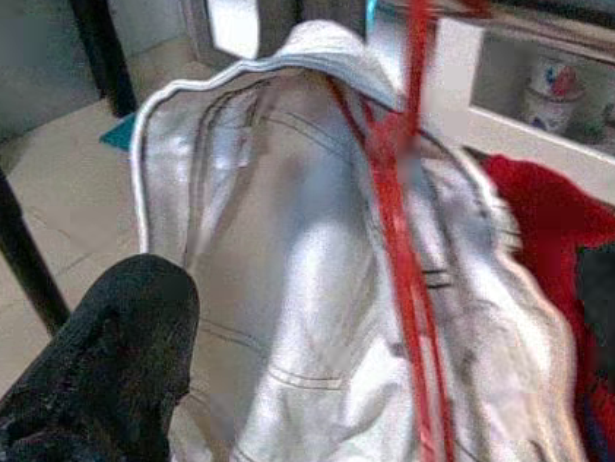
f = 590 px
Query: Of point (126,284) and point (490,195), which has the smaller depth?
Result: point (126,284)
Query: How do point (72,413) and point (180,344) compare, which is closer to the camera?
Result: point (72,413)
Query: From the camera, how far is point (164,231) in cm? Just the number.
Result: 23.1
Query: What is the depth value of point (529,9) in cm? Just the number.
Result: 10.2
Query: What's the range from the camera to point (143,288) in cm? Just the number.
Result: 8.6
